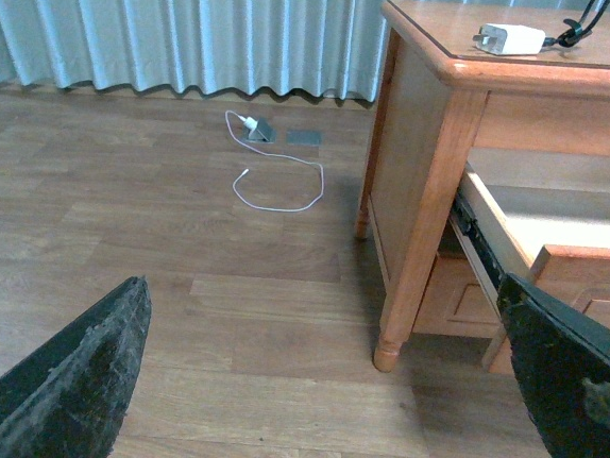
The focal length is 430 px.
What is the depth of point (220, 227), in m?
1.013
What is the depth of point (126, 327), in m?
0.087
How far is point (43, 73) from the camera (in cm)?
173.8
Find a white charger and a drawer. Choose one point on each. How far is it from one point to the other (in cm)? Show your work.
White charger: pixel (496, 38), depth ≈ 39.4 cm
Drawer: pixel (535, 229), depth ≈ 51.1 cm
Offset in the image plane ≈ 21.3 cm
Depth offset = 51.1 - 39.4 = 11.7 cm
Distance = √(offset in the image plane² + depth offset²) = √(21.3² + 11.7²) = 24.3 cm
